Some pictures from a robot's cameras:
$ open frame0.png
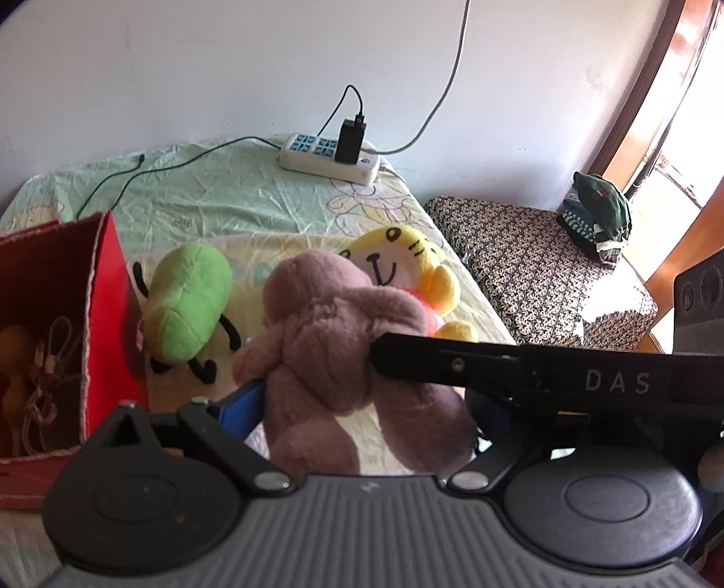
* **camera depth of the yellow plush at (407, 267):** 12 inches
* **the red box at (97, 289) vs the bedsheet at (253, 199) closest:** The red box
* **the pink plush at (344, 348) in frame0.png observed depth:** 5 inches
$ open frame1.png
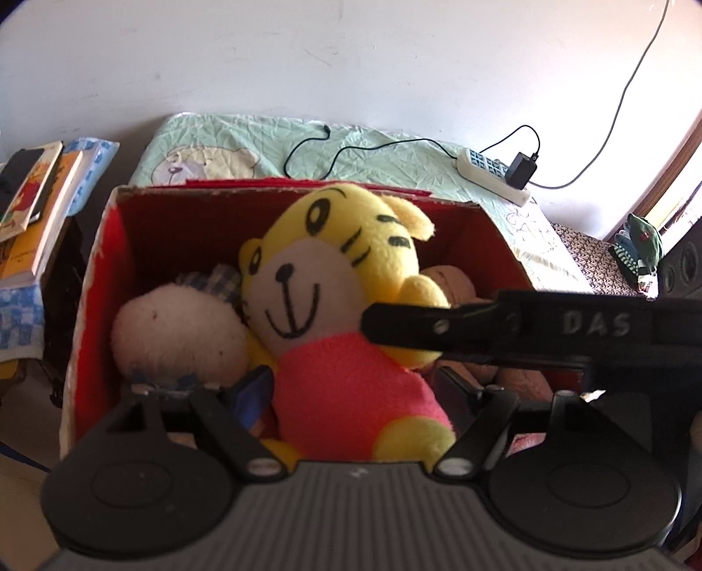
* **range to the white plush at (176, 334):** 5 inches
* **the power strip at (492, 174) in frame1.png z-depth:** 22 inches
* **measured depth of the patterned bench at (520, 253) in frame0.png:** 30 inches
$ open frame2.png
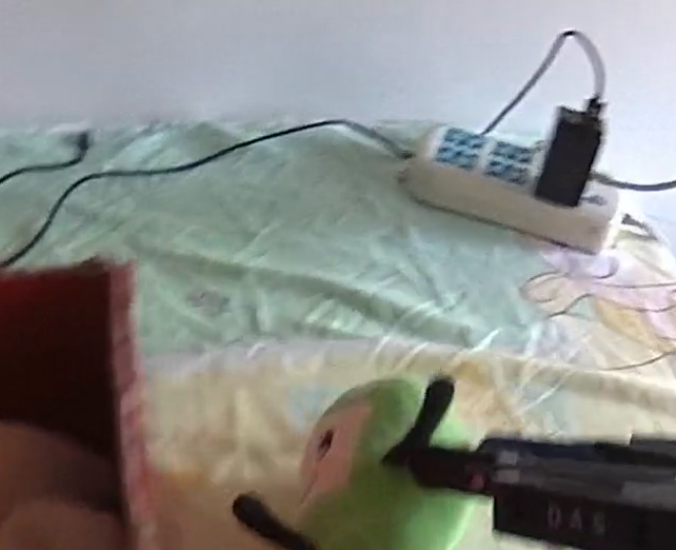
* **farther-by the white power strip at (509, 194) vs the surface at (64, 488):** 14 inches
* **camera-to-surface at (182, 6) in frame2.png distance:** 24 inches
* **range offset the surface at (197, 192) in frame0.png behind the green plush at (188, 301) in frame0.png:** 8 inches
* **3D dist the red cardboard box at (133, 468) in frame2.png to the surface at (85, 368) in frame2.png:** 4 inches
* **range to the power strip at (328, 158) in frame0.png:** 20 inches
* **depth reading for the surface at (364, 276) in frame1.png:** 6 inches
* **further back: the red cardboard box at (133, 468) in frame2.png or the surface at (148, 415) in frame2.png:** The surface at (148, 415) in frame2.png
